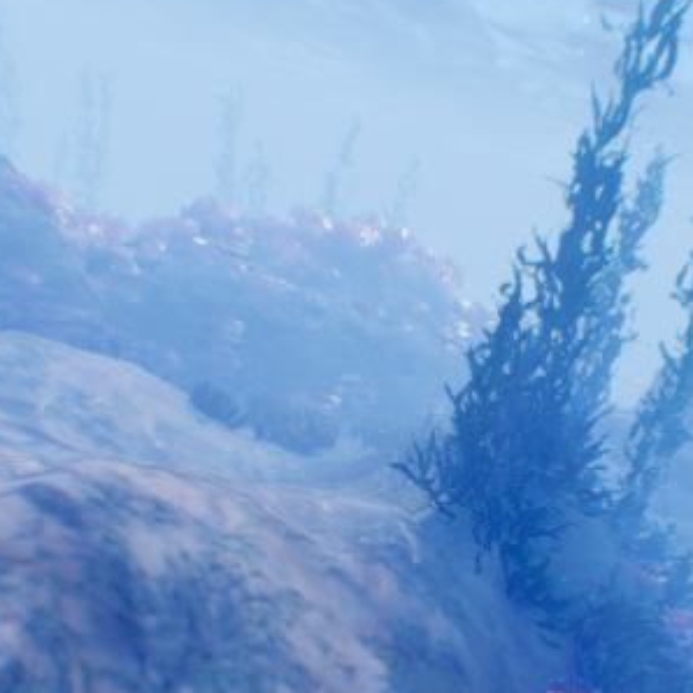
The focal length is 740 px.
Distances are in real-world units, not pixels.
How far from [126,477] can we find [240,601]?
128 centimetres

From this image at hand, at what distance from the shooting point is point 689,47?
2584cm

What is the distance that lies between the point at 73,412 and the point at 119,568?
6996 millimetres

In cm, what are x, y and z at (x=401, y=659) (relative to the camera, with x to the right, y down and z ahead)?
(46, 266, 589)

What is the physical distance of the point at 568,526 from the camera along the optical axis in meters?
10.1

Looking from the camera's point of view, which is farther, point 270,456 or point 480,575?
point 270,456

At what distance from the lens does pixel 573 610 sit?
859 cm

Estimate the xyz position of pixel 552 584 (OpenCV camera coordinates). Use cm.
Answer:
(252, 293, 850)

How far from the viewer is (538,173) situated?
74.8 metres

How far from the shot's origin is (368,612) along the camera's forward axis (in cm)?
628

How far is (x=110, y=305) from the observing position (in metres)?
17.9

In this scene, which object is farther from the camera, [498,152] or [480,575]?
[498,152]

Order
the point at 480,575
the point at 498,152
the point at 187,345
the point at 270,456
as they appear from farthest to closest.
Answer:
the point at 498,152 → the point at 187,345 → the point at 270,456 → the point at 480,575

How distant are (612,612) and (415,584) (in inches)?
135

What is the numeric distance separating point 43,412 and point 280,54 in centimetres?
4873

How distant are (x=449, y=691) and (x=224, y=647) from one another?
7.21 feet

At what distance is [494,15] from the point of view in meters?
29.9

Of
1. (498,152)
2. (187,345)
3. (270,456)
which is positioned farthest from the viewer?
(498,152)

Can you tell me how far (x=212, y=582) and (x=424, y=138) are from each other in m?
75.4

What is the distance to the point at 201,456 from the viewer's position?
1208cm

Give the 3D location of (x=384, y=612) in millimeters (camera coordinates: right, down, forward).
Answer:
(354, 2448, 6438)

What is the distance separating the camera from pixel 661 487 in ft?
58.3

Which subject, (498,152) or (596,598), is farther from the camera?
(498,152)
